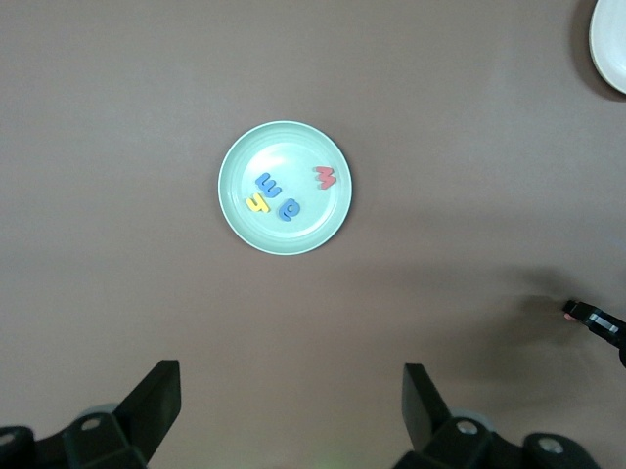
Q: Is the green plate located at [240, 217] farther from the camera than point [335, 455]?
A: no
Q: Depth to point [514, 311], please. Measure in mm.
A: 628 mm
Q: I need the actual distance from point [598, 65] to the green plate located at [240, 217], not the on-screen one. Measure in mm.
A: 568 mm
Q: What depth does the camera see point [598, 65] at? Measure in mm.
A: 543 mm
Q: How far is point [193, 392] from where the picture was taken? Measure in mm.
A: 651 mm
Q: Which is nearer to us in this shot, point [333, 240] or point [79, 440]?
A: point [79, 440]
Q: Between point [514, 311] and point [333, 240], how far is it? Measure in mm.
A: 327 mm
